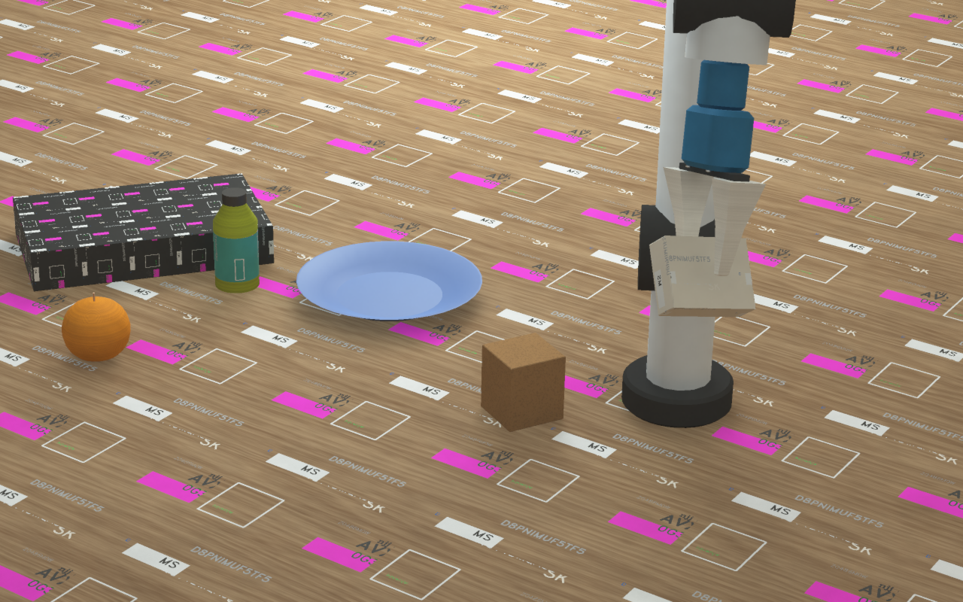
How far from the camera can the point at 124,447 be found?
2.20m

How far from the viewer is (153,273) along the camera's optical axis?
8.476ft

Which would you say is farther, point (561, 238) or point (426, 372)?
point (561, 238)

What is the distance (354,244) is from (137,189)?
0.31 m

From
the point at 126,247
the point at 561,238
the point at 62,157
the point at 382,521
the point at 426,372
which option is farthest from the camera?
the point at 62,157

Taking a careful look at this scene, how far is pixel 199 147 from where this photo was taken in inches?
117.83

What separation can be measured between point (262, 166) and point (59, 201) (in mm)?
359

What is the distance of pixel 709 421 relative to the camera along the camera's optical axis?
7.423 ft

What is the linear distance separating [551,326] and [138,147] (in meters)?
0.81

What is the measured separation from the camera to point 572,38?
3478 mm

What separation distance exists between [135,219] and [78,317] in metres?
0.30

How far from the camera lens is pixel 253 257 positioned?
254.2 centimetres

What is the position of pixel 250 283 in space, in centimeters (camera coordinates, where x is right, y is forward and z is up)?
(-28.7, 255.2, 2.2)

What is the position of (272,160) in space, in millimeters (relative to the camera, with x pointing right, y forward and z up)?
(-300, 2950, 202)

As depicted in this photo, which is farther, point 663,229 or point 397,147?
point 397,147

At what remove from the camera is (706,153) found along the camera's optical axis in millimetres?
1804

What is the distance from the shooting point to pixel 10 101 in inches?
123.95
